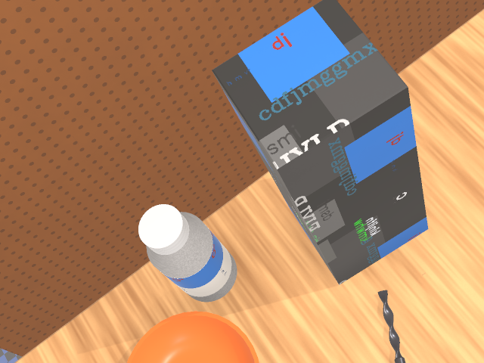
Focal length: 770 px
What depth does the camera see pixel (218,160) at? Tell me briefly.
It's 1.105 metres away.
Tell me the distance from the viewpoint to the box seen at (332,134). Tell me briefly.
I'd estimate 0.373 metres.
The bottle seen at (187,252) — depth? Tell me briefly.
Its depth is about 0.499 metres.
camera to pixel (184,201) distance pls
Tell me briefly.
1.134 metres, roughly.
